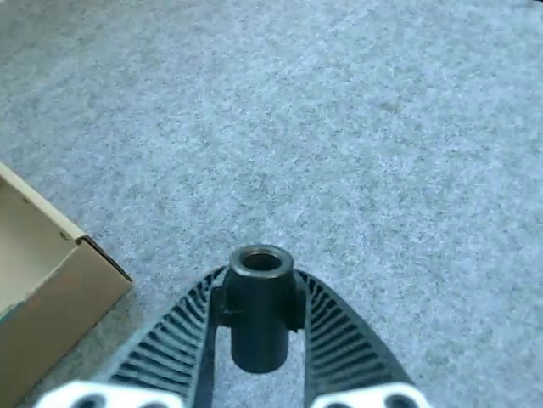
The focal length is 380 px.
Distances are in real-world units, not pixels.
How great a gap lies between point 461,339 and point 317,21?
10.33 inches

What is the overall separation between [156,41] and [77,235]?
0.22 meters

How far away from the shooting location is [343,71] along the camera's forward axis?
11.05 inches

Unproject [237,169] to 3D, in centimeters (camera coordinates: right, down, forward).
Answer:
(-2.7, -2.1, 23.6)

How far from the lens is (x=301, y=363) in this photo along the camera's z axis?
0.564 ft

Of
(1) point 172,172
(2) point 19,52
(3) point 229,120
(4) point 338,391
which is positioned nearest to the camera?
(4) point 338,391

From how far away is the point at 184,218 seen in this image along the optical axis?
220 millimetres

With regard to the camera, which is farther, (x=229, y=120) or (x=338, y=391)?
(x=229, y=120)

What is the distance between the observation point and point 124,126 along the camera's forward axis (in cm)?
26.6

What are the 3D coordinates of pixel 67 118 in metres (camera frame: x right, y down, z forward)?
(-0.154, -0.061, 0.275)

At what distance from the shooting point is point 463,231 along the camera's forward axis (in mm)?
201

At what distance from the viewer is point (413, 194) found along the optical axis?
0.22 m

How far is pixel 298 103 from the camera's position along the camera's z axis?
266mm

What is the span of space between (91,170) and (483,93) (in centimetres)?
26.2

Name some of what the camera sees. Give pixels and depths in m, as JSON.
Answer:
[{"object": "black sleeve", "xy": [260, 319], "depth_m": 0.115}]

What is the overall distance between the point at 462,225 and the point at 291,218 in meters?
0.09

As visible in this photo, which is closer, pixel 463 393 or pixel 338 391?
pixel 338 391

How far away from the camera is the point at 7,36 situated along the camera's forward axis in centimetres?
34.7
